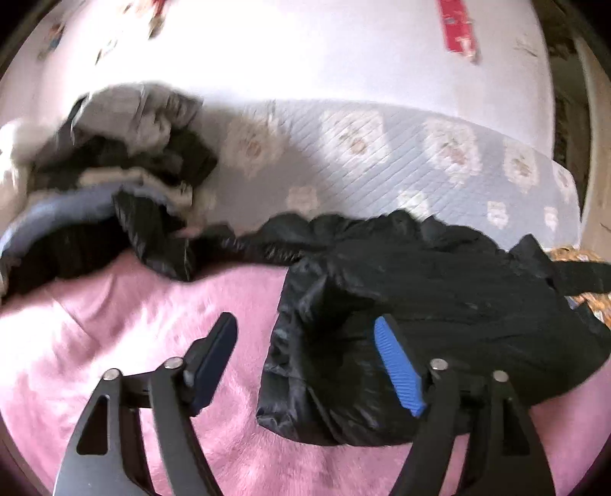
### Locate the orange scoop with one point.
This image doesn't seem to have an orange scoop in it.

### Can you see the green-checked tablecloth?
no

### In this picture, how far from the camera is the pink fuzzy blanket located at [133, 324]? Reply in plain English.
It's about 224 mm away.

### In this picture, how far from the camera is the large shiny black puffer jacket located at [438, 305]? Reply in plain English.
269 mm from the camera.

